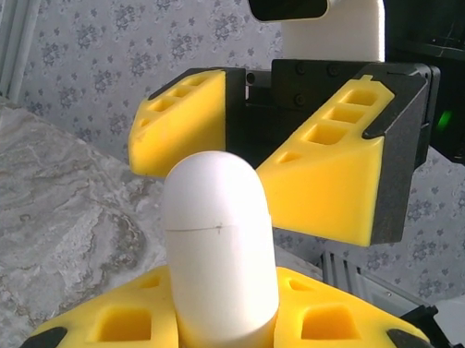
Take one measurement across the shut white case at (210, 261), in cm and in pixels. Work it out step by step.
Physical size ~ 2.0 cm
Edges: (168, 266), (274, 255)
Size in the image = sqrt((274 - 168)**2 + (266 - 255)**2) = 107 px
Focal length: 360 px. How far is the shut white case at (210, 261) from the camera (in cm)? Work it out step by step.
Depth = focal length * physical size / size in the image = 360 * 2.0 / 107 = 6.7 cm
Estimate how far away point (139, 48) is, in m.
0.658
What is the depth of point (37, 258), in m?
0.409
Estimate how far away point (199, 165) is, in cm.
7.1
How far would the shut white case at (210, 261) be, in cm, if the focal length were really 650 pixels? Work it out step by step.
Depth = focal length * physical size / size in the image = 650 * 2.0 / 107 = 12.1 cm
